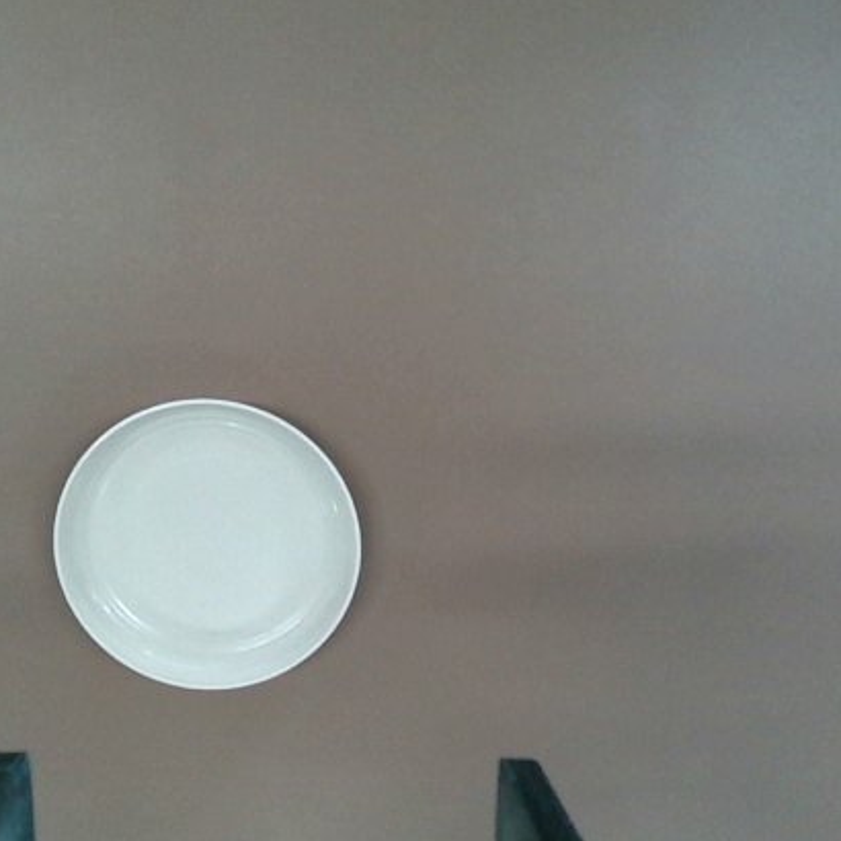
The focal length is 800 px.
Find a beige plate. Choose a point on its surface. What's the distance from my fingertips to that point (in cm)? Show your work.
Where the fingertips would meet: at (272, 776), depth ~ 16.4 cm
Beige plate: at (210, 542), depth ~ 53.5 cm
Forward = object depth - fingertip depth = 53.5 - 16.4 = 37.1 cm
Right of the fingertips ~ -6.6 cm
Down from the fingertips ~ -2.3 cm
Distance = sqrt(forward**2 + right**2 + down**2) = sqrt(37.1**2 + (-6.6)**2 + (-2.3)**2) = 37.8 cm
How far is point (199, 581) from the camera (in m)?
0.542
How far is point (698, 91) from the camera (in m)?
0.472
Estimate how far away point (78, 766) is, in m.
0.584
